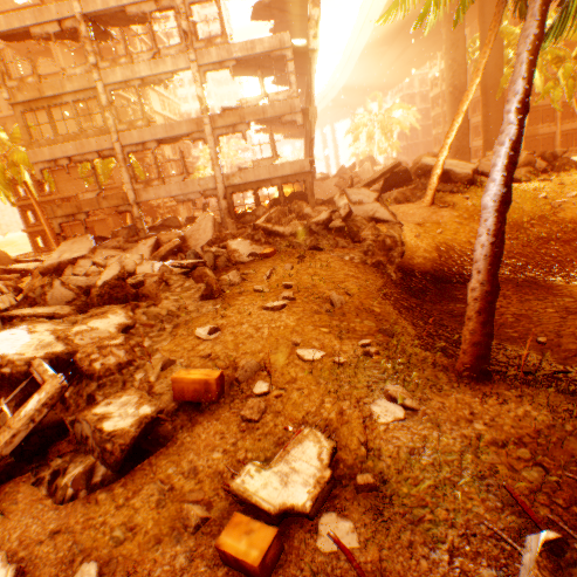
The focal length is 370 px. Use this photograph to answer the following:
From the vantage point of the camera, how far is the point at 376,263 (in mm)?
12656

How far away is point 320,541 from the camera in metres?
3.55

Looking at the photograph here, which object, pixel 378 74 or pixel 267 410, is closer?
pixel 267 410

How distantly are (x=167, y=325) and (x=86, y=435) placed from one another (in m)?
3.78

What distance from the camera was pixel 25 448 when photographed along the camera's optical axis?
5464mm

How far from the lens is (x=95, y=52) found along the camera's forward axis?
1903 centimetres

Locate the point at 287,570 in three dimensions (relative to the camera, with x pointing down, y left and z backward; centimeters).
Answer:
(254, 1, -339)

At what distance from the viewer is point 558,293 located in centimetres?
1268

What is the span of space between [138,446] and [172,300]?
505cm

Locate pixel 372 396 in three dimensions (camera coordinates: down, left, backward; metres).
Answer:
(1.54, -1.21, -5.36)

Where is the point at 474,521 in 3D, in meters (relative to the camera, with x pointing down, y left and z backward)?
(2.17, -1.74, -3.48)

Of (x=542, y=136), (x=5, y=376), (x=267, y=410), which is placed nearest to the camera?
(x=267, y=410)

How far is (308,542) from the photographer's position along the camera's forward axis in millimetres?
3580

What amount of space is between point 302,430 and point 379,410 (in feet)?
3.58

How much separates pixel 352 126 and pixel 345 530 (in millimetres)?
52197

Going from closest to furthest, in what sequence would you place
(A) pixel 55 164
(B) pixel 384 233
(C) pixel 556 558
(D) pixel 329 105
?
(C) pixel 556 558, (B) pixel 384 233, (A) pixel 55 164, (D) pixel 329 105

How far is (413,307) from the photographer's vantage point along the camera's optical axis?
35.4 ft

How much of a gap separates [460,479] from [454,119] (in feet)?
47.7

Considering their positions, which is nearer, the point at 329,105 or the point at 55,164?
the point at 55,164

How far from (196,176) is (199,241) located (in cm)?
3770

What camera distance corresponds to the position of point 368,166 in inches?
1275

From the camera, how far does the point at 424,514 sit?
3.59m

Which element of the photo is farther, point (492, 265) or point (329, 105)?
point (329, 105)
